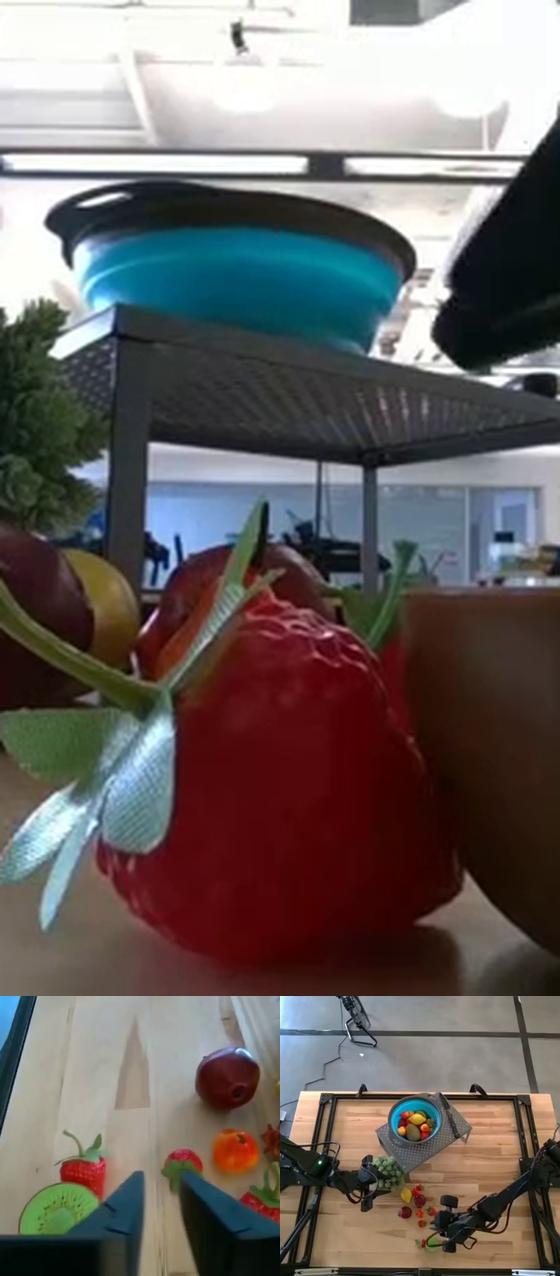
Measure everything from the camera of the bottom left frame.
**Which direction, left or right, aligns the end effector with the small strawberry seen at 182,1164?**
right

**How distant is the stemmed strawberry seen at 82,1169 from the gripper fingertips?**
roughly 2.9 inches

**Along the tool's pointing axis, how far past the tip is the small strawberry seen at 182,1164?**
roughly 2.1 inches

